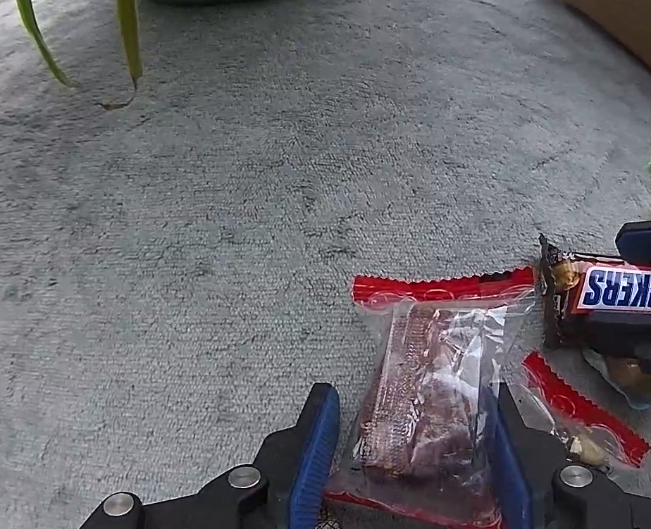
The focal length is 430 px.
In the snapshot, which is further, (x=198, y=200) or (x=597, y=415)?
(x=198, y=200)

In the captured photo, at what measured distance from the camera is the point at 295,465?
83 millimetres

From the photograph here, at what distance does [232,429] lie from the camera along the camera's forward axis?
0.400 feet

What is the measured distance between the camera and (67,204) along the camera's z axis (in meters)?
0.153

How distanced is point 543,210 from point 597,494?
12.6cm

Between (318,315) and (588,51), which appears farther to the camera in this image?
(588,51)

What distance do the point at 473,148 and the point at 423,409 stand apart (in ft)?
0.382

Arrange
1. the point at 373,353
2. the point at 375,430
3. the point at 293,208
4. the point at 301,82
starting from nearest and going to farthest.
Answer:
the point at 375,430, the point at 373,353, the point at 293,208, the point at 301,82

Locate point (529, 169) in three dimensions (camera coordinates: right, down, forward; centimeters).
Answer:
(8.6, -4.2, 16.8)

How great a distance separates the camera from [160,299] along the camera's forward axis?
138 mm

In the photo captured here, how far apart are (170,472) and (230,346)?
0.044 m

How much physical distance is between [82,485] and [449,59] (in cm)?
23.9

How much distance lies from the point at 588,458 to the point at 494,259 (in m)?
0.079

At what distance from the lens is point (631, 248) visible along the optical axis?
13.4cm

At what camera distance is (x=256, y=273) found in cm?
14.4

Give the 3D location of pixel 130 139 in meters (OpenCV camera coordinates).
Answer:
(-0.085, -0.053, 0.167)

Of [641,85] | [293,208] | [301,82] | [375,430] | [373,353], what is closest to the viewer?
[375,430]

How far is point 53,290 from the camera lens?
0.138 metres

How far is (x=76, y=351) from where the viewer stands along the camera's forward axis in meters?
0.129

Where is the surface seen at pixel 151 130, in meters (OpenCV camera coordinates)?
(-0.077, -0.056, 0.169)

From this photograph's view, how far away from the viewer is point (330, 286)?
0.468ft

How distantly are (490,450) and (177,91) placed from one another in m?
0.186

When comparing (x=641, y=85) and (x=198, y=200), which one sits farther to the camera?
(x=641, y=85)
